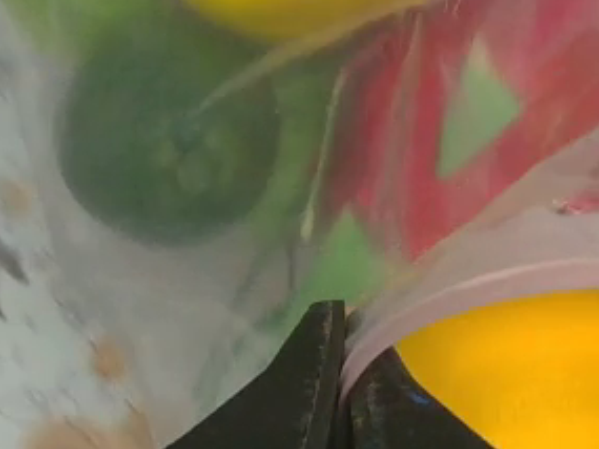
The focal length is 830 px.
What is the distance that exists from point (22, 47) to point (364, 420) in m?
0.32

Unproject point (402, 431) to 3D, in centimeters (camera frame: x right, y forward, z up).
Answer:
(1.1, 8.8, -2.2)

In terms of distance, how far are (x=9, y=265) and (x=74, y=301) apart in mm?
33

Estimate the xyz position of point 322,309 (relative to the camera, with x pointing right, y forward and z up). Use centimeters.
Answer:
(0.4, 14.1, -1.5)

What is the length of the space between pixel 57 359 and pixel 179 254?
0.07 metres

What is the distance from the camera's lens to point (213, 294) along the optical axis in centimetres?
35.3

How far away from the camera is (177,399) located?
1.185 ft

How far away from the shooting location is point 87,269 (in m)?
0.36

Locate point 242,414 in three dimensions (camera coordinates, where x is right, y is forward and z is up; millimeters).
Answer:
(-6, 94, -21)

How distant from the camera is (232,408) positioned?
96 millimetres

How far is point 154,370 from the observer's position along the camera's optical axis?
1.190 ft

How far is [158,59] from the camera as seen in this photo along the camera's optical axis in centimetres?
34.0

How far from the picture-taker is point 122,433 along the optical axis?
0.37 meters

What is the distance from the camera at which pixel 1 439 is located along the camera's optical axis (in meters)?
0.37

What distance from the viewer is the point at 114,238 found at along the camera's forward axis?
14.13 inches
